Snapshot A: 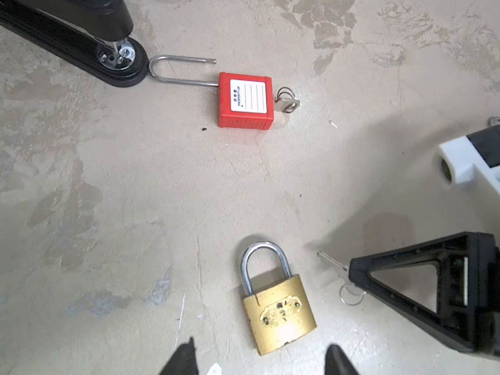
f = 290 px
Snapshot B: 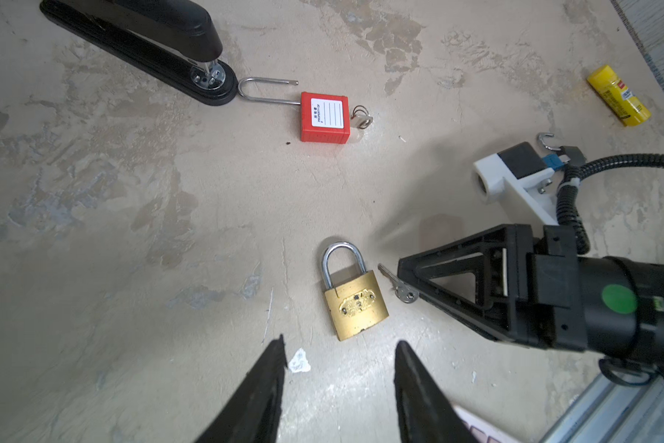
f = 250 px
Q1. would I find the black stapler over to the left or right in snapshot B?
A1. Left

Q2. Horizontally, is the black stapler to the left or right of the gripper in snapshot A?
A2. Left

